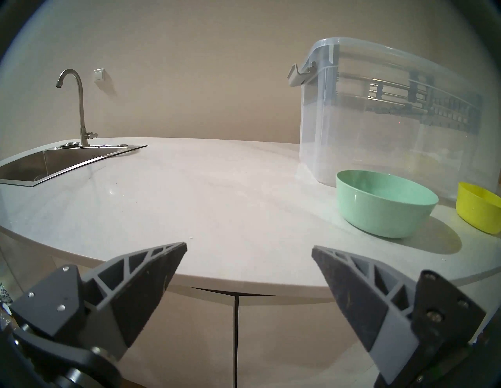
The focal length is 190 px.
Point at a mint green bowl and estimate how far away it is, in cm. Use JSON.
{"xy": [385, 205], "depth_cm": 16.5}
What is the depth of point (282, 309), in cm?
13.0
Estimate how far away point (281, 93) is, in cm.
106.1
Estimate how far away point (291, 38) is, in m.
0.944
